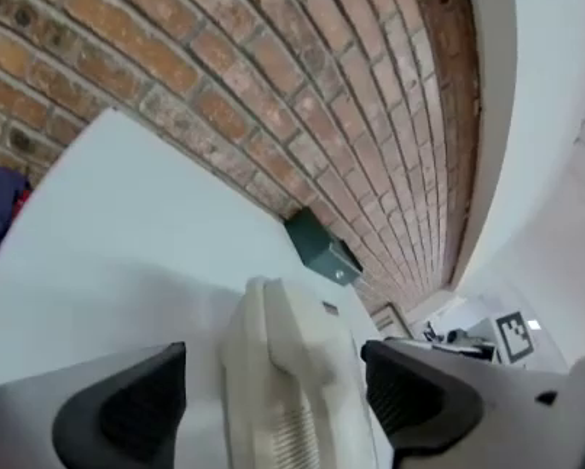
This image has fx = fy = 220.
**Question:** From the camera, how far is the spot at pixel (x=102, y=99)? Report lengths in inches.
**Answer:** 9.1

**Question:** From the camera, how far is the spot at pixel (x=420, y=83)? Report lengths in inches.
**Answer:** 16.7

**Question:** From the camera, how far is the spot at pixel (x=125, y=70)? Report lengths in inches.
**Answer:** 8.7

**Question:** From the camera, how far is the spot at pixel (x=138, y=228)? Report lengths in inches.
**Answer:** 7.2

